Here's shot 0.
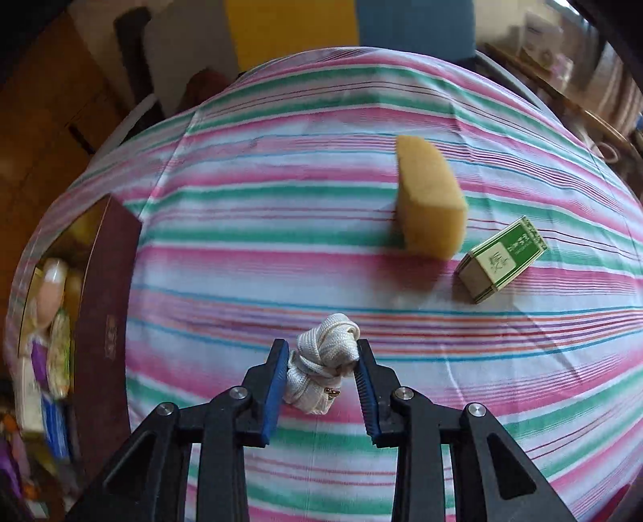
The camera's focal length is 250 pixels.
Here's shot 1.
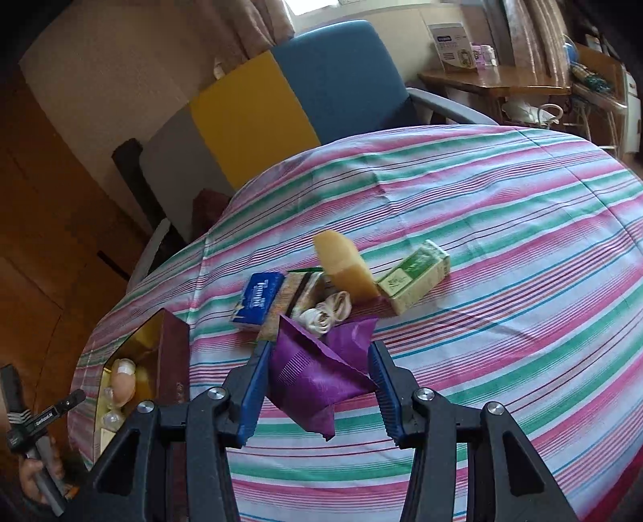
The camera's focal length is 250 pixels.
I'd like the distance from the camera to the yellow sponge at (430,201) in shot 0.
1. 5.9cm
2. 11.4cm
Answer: 2
